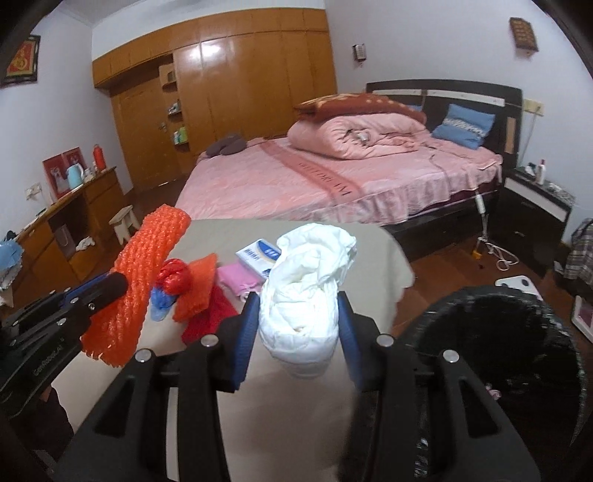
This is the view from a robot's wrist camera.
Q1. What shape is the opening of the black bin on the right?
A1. Round

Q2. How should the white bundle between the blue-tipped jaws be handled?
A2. Grip it gently and keep it from slipping

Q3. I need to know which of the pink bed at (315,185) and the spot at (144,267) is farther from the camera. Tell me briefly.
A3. Looks like the pink bed.

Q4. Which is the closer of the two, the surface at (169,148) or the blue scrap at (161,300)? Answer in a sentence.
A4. That would be the blue scrap at (161,300).

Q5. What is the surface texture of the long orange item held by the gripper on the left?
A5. It has a bumpy, bubble-like texture.

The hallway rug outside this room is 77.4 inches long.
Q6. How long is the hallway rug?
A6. 77.4 inches

